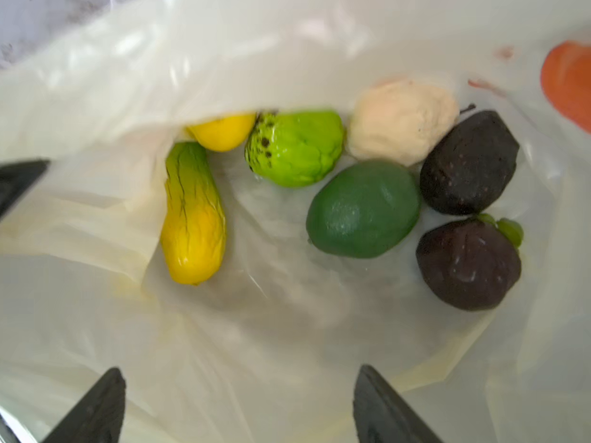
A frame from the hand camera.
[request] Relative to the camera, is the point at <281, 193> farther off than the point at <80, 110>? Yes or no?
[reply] Yes.
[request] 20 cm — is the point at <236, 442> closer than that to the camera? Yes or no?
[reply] No.
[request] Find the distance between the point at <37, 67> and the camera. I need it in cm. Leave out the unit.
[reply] 5.5
